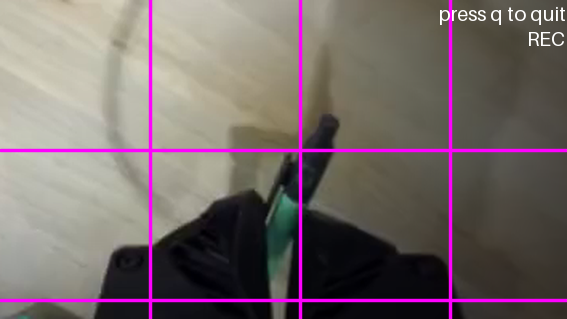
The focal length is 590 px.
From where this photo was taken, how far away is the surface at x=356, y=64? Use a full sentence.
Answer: From where the picture was taken, the surface at x=356, y=64 is about 24.6 cm away.
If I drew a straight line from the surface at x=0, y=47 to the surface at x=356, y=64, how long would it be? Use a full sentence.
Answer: The surface at x=0, y=47 and the surface at x=356, y=64 sit about 15.3 cm from each other.
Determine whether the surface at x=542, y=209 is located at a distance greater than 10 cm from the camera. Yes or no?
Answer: yes
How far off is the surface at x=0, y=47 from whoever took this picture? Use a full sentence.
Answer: The surface at x=0, y=47 has a depth from the camera of 25.2 cm.
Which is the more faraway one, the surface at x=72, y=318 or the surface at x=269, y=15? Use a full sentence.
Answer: In terms of distance to the camera, between the surface at x=72, y=318 and the surface at x=269, y=15 the larger belongs to the surface at x=72, y=318.
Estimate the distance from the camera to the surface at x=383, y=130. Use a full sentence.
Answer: In camera coordinates, the surface at x=383, y=130 has a depth of 25.4 cm.
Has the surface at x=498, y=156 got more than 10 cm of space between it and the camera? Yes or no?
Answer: yes
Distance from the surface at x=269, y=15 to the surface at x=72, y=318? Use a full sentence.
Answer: From the surface at x=72, y=318 to the surface at x=269, y=15 it is 17.8 cm.
